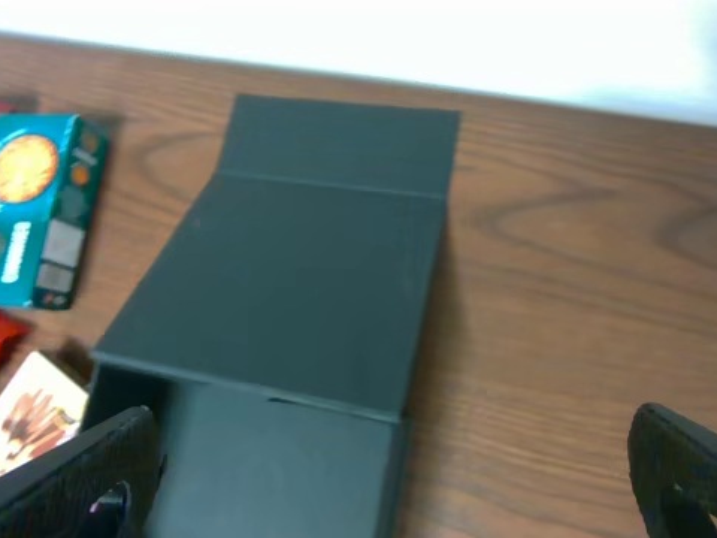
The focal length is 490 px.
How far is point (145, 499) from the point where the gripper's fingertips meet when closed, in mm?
47

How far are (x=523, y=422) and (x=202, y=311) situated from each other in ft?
0.775

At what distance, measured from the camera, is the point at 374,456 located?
1.134ft

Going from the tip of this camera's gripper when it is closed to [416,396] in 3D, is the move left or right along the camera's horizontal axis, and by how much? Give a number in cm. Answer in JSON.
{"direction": "right", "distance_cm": 3.7}

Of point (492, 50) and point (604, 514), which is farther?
point (492, 50)

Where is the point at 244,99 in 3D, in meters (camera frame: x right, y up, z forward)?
(-0.102, 0.152, 0.440)

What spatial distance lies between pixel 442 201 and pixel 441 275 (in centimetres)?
6.0

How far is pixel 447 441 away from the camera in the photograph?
33.8cm

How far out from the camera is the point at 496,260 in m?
0.361

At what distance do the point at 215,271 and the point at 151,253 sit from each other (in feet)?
0.289

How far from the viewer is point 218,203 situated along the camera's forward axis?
1.353ft

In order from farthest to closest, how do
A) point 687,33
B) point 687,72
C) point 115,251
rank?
point 115,251 → point 687,72 → point 687,33

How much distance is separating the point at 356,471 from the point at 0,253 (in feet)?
1.069

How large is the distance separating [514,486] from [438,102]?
0.986 ft

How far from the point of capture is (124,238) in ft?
1.409

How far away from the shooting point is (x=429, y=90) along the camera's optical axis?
40.6 centimetres

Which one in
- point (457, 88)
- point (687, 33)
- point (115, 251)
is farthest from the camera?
point (115, 251)

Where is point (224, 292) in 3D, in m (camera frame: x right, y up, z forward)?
(-0.095, -0.017, 0.355)

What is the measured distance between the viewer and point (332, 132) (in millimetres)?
413

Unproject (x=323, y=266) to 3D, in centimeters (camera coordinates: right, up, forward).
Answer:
(-2.5, 0.2, 36.1)

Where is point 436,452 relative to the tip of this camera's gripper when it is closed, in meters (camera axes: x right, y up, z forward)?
(0.050, -0.094, 0.243)

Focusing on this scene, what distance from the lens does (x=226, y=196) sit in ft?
1.361

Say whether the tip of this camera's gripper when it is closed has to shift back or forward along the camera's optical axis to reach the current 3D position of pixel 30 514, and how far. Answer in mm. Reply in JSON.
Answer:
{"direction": "back", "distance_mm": 27}

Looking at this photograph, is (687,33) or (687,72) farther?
(687,72)

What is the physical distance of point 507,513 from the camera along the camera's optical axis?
32.0 cm

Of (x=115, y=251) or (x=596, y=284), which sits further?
(x=115, y=251)

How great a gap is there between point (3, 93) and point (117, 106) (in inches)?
5.17
